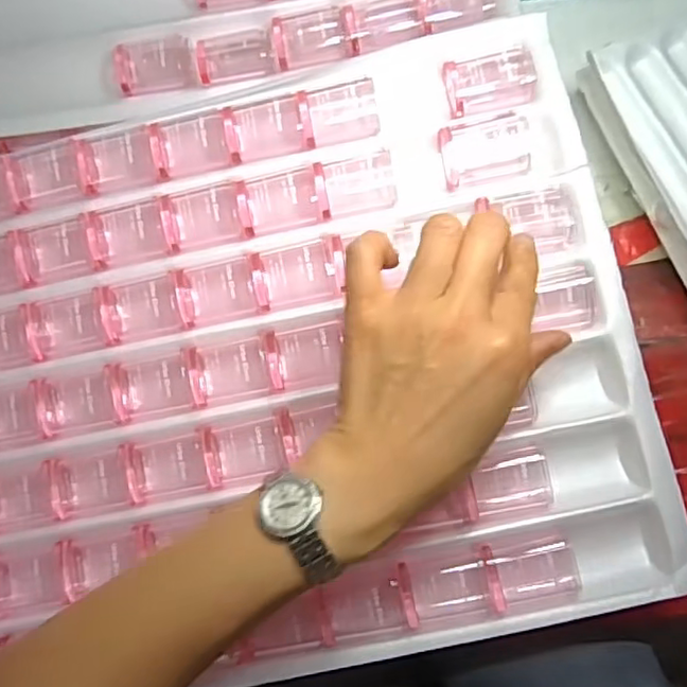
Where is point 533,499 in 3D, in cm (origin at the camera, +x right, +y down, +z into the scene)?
(9.2, 7.8, 32.0)

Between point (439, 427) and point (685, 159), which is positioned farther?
point (685, 159)

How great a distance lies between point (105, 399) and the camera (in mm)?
330

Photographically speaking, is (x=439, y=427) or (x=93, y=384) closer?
(x=439, y=427)

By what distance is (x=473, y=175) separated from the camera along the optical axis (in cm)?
35.6

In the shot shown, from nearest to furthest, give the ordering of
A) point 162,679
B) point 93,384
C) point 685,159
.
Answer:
1. point 162,679
2. point 93,384
3. point 685,159

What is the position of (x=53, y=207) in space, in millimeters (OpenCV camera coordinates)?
(-162, -74, 364)

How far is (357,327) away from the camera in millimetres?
269

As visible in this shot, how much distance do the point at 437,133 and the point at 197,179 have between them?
13.0cm

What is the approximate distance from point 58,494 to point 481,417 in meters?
0.216

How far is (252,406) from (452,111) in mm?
186

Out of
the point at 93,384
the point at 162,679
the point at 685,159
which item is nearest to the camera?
the point at 162,679

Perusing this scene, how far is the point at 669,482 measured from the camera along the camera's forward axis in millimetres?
315

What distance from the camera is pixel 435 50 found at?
36.9cm

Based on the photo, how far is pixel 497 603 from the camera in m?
0.304

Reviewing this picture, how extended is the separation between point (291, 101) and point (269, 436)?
175mm

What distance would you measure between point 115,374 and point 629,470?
0.263m

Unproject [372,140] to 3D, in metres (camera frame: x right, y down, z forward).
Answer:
(0.014, -0.106, 0.360)

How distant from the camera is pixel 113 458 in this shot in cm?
32.2

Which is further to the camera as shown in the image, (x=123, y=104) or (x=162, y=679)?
(x=123, y=104)

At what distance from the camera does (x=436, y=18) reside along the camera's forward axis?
1.321 ft

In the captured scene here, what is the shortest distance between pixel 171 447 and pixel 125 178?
5.94 inches

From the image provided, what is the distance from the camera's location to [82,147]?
14.01 inches
